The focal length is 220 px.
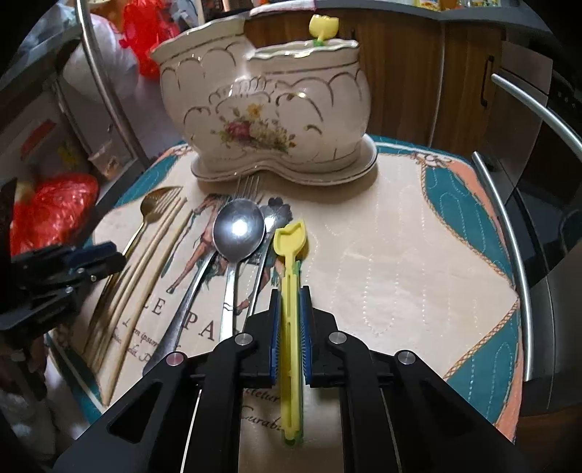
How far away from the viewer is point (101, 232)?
0.683 ft

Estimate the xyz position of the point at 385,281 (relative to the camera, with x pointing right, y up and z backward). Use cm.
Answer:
(5.8, -2.5, -13.0)

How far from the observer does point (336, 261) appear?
14.5 cm

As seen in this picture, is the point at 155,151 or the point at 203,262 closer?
the point at 203,262

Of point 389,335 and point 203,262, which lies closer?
point 389,335

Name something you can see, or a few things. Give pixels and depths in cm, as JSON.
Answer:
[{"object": "quilted mat", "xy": [400, 254], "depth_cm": 13.8}, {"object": "yellow tulip-headed utensil", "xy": [288, 239], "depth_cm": 15.0}, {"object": "cream floral ceramic holder", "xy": [262, 102], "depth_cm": 12.8}, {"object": "steel spoon", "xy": [238, 229], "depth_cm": 16.6}]

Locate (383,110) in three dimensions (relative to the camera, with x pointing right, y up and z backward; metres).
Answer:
(0.416, 0.588, -0.833)

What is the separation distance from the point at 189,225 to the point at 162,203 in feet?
0.21

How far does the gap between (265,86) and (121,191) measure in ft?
1.65

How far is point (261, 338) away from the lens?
0.268 feet

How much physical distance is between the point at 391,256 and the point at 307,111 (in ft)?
0.35

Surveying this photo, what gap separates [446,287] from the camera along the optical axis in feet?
0.38

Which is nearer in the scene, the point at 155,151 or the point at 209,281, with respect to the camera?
the point at 209,281

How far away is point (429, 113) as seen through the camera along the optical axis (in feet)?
2.45

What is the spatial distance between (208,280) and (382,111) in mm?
1034

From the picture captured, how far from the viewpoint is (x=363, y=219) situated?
0.16 m

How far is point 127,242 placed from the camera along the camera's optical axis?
0.19 m

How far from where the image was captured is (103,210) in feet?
1.24
